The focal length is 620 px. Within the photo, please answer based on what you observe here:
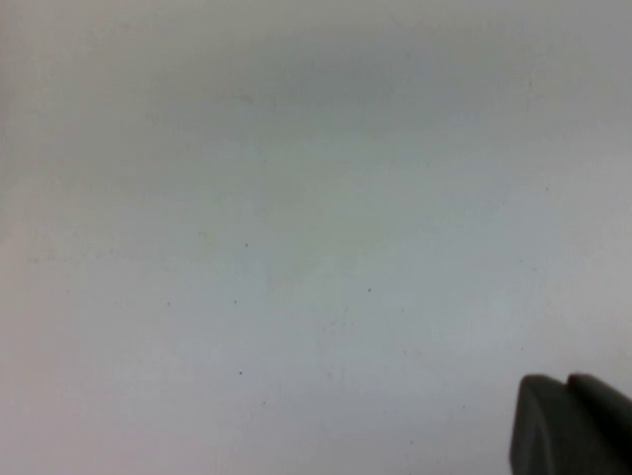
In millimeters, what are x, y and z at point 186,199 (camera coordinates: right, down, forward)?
(-59, -17, 286)

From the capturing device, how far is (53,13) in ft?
0.994

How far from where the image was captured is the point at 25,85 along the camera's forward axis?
0.975 ft

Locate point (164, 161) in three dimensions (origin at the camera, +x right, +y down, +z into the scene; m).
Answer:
(-0.070, -0.035, 0.289)

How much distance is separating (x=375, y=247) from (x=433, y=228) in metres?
0.028

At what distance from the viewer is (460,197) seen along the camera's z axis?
0.927ft

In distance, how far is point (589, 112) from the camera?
0.944ft

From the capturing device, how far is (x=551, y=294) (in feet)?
0.901

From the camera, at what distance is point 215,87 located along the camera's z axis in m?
0.294

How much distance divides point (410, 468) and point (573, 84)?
7.37 inches

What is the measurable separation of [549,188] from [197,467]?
19.8cm

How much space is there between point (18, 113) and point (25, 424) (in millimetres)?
142

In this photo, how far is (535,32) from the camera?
0.295 metres

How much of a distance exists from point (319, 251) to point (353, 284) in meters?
0.022

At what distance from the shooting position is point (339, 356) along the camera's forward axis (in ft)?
0.894

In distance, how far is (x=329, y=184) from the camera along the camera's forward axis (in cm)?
28.5

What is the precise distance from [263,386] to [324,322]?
0.038 m

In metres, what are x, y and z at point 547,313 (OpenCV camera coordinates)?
(0.101, 0.033, 0.273)
